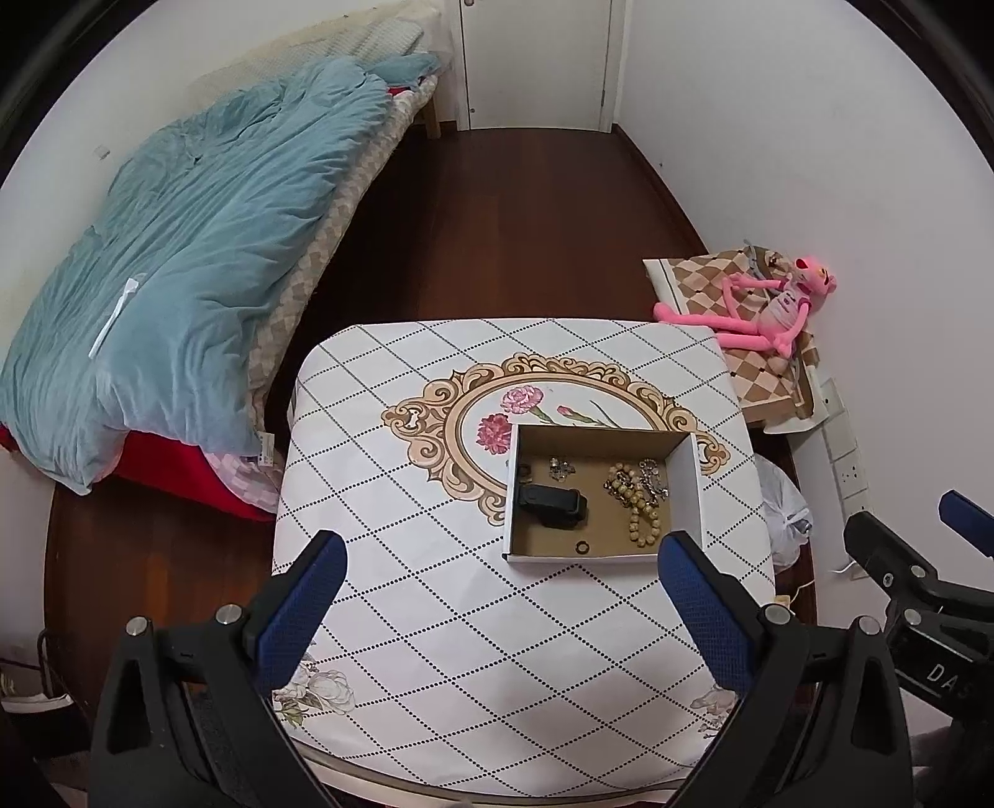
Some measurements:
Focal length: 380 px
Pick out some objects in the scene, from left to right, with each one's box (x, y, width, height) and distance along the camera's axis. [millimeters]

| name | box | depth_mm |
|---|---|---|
| white cardboard box | [503, 425, 200, 139] | 367 |
| pink panther plush toy | [653, 257, 183, 102] | 668 |
| brown checkered cushion | [669, 249, 149, 172] | 684 |
| white plastic bag | [754, 455, 58, 116] | 609 |

